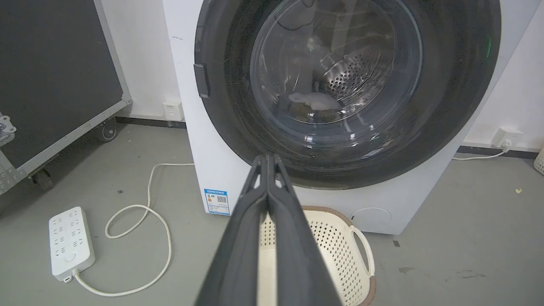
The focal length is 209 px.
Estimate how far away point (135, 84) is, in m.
1.064
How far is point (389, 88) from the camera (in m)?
0.406
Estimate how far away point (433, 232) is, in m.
0.661
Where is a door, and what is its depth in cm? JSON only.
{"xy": [230, 128], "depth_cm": 43.9}
